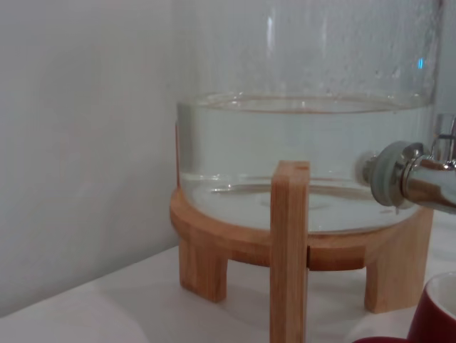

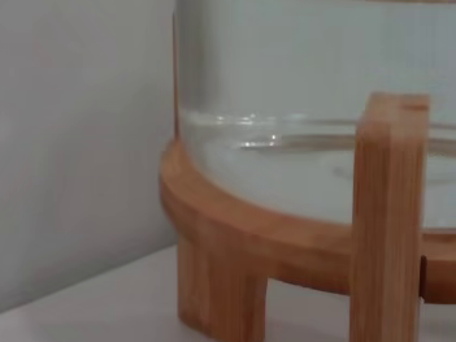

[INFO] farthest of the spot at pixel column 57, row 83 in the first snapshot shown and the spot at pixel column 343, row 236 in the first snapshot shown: The spot at pixel column 57, row 83 in the first snapshot shown
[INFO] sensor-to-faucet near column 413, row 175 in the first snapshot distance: 0.199 m
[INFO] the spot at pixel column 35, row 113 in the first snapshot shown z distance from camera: 0.313 m
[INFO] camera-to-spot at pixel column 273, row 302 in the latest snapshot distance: 0.373 m
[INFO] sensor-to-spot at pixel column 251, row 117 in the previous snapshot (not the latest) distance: 0.225 m
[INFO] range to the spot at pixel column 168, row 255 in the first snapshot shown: 0.413 m
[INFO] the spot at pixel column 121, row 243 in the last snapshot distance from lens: 0.414 m
